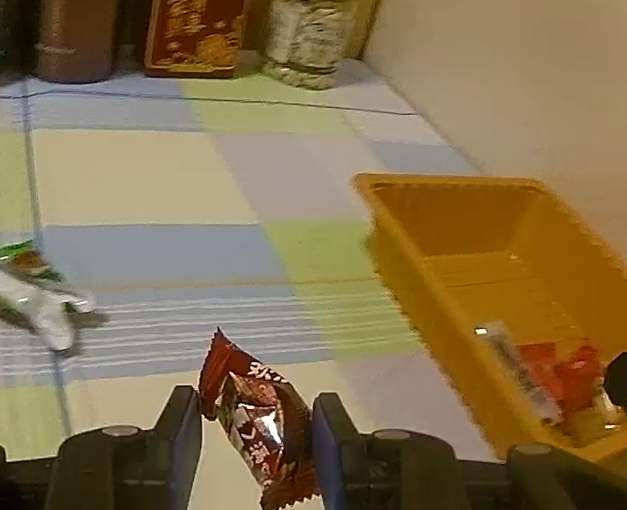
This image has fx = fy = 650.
> In this picture, how far from the camera is the dark red candy at (256, 417)?
147mm
> Quick one: depth of the point at (31, 157)?
513mm
> The orange tray at (451, 193) is less than 390mm from camera, true? True or false?
False
> Give the depth of the point at (465, 24) relative to the camera.
715mm
> Report the point-to-point distance between the orange tray at (451, 193) and the dark red candy at (256, 417).
412mm
> Please report the distance between the lens and the point at (604, 52).
548mm
> Tell me the distance between the camera and the point at (34, 289).
372mm
